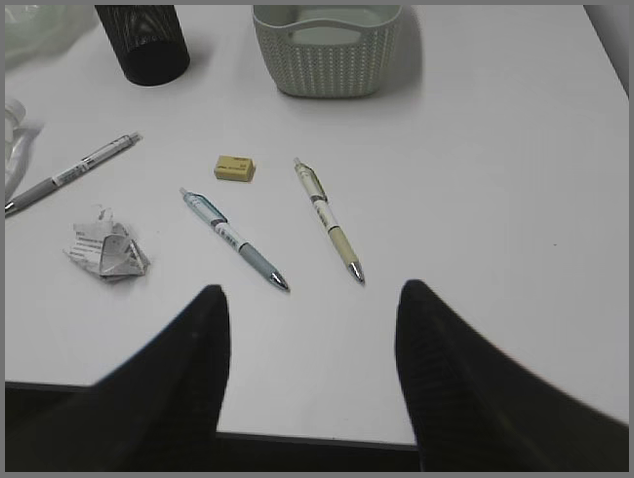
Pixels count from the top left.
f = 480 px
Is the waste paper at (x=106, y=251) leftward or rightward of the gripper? I'm going with left.
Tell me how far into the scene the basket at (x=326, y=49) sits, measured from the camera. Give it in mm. Around 450 millimeters.
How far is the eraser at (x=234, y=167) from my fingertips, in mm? Roughly 341 millimeters.
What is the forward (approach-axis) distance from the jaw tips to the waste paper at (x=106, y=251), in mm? Around 235 millimeters to go.
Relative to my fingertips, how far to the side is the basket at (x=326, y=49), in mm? Roughly 18 millimeters to the right.
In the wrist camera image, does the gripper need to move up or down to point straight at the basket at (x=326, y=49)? Should be up.
